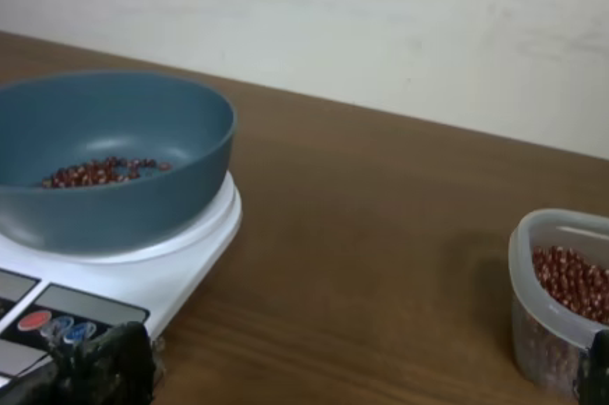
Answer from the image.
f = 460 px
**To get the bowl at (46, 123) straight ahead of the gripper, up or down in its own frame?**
down

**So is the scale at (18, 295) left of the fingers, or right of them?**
left

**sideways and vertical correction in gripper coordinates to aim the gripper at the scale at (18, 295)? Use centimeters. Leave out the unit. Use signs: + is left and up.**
+20.9, -9.8

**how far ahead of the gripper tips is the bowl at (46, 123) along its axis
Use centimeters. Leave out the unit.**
24.5

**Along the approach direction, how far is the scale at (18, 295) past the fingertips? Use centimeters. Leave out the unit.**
13.9

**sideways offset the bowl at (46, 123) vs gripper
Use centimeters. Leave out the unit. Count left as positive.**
+24.1

